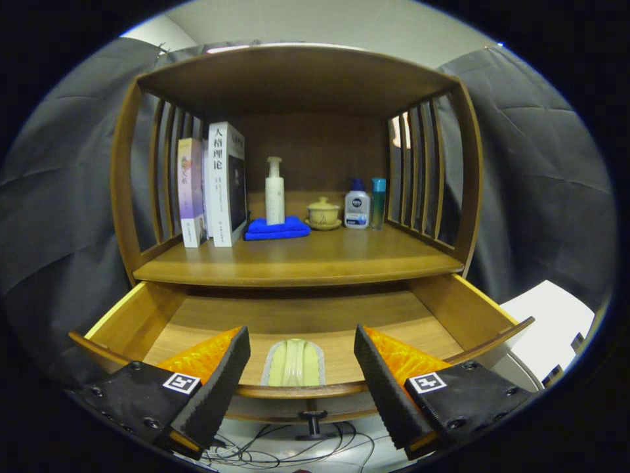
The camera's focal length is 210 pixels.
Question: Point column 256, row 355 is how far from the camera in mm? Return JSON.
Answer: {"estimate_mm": 246}

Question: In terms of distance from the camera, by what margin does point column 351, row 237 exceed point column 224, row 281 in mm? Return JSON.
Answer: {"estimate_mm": 194}

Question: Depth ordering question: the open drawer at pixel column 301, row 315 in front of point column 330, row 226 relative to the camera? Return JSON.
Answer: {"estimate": true}

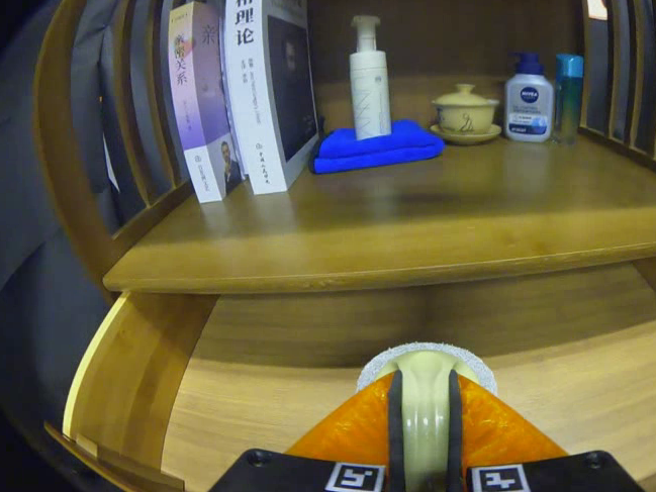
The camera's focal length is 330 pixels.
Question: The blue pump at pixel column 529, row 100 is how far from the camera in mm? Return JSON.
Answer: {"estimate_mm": 301}

